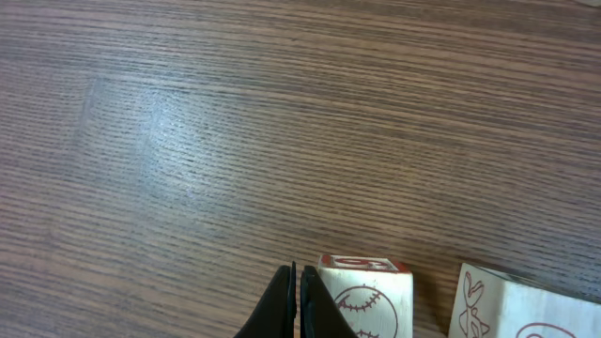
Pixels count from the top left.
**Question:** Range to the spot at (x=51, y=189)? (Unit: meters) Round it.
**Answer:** 0.14 metres.

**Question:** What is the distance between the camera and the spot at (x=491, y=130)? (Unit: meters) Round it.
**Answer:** Roughly 0.12 metres.

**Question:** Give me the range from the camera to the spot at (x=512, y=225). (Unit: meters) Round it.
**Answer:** Maybe 0.12 metres.

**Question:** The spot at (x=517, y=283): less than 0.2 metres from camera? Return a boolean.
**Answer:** true

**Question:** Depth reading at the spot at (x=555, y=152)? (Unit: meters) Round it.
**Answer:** Roughly 0.12 metres.

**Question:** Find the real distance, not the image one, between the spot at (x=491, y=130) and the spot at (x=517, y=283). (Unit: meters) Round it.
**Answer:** ~0.06 metres

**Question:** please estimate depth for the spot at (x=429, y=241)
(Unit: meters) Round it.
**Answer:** Depth: 0.12 metres.

